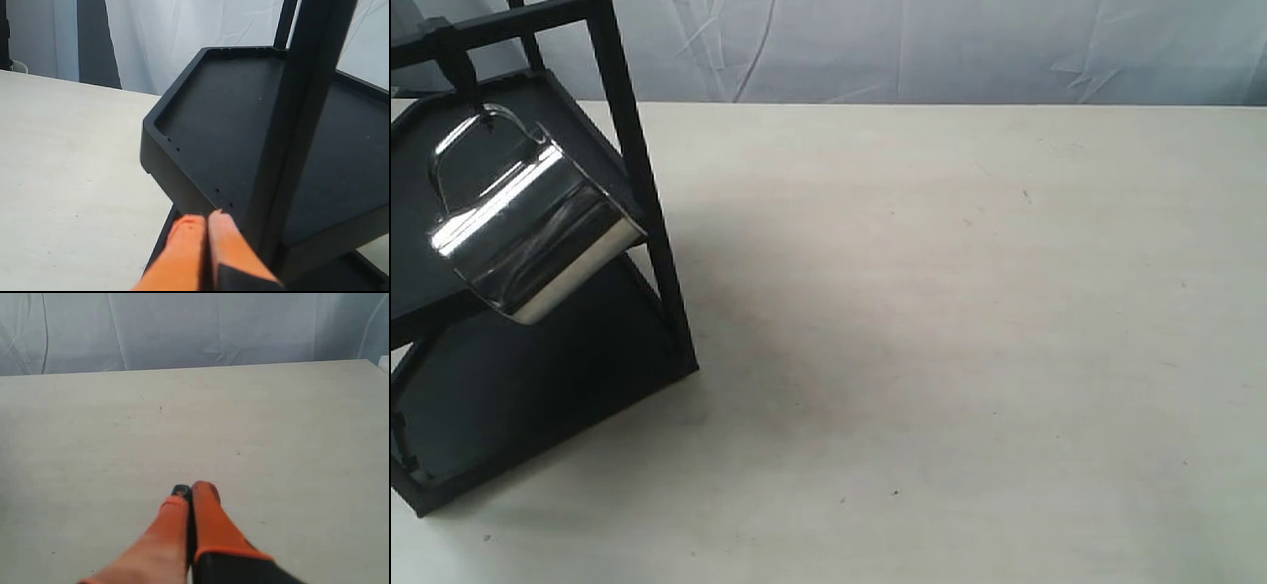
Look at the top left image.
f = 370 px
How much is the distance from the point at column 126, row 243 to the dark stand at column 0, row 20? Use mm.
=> 519 millimetres
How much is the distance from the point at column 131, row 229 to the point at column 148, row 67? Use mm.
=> 441 millimetres
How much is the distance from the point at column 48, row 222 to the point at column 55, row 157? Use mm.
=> 122 millimetres
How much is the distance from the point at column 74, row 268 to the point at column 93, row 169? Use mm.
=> 156 millimetres
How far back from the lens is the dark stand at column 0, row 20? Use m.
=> 0.672 metres
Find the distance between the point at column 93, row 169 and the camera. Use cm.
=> 47.0 centimetres
